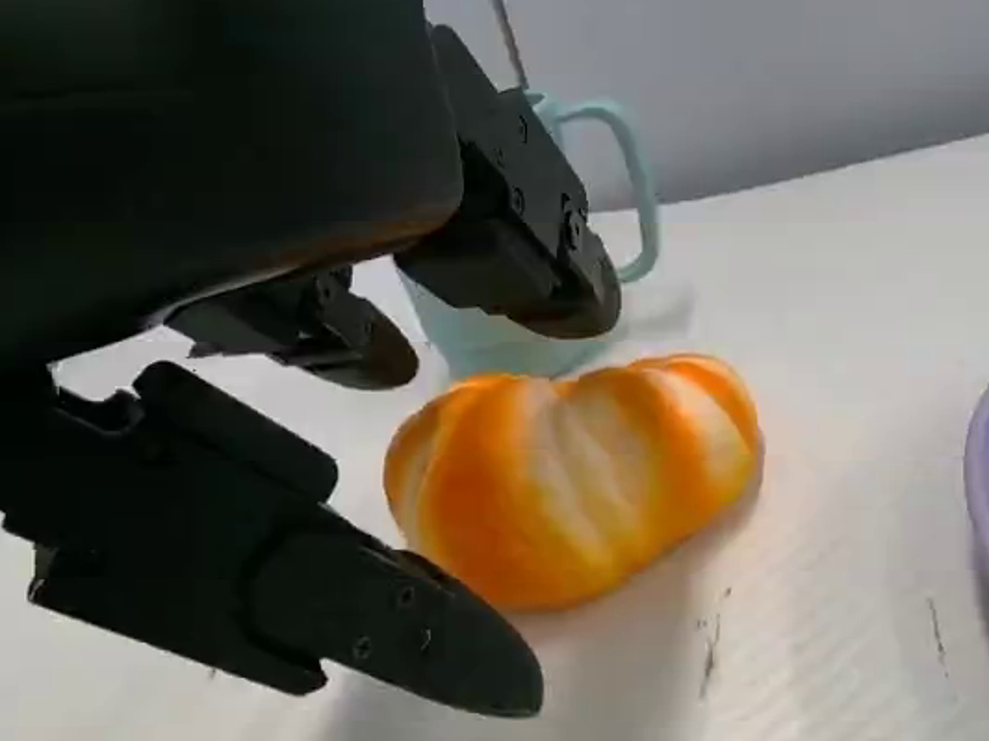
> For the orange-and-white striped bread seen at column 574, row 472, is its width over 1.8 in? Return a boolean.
True
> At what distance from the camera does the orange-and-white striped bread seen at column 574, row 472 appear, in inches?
6.9 in
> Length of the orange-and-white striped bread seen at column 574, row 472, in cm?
9.9 cm
